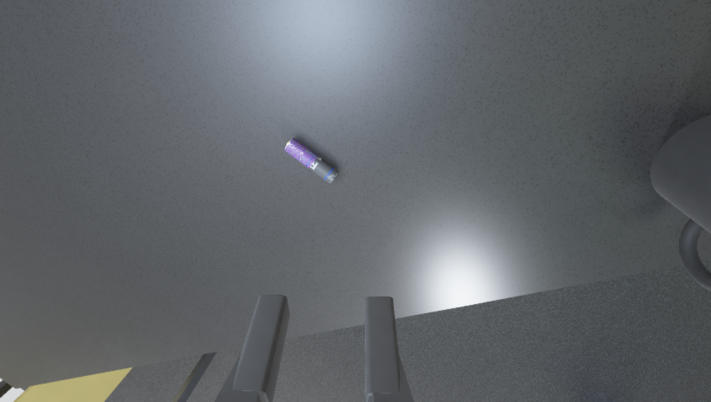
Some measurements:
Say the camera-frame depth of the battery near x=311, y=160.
The depth is 0.28 m.
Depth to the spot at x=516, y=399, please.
It's roughly 1.69 m from the lens.
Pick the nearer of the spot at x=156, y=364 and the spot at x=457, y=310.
That would be the spot at x=457, y=310.
